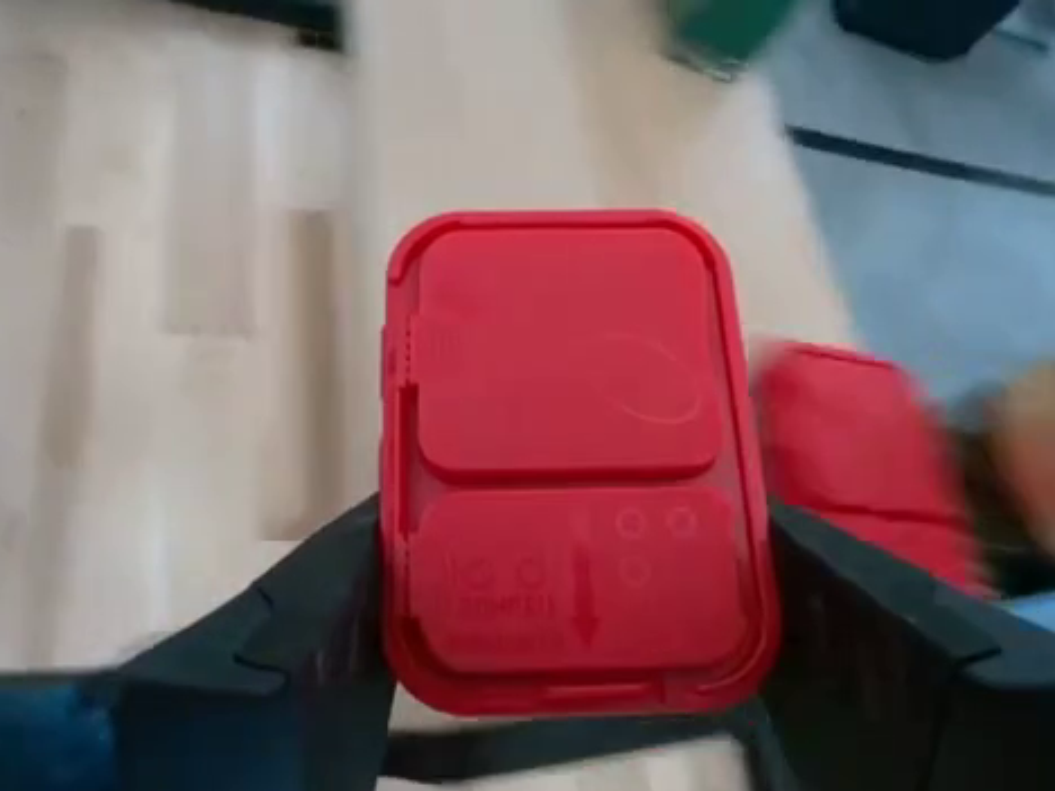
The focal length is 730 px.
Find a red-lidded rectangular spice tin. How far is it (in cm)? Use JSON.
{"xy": [578, 517], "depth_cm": 8.5}
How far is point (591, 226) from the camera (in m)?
0.098
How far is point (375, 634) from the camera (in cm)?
8.5
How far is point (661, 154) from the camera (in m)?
0.295
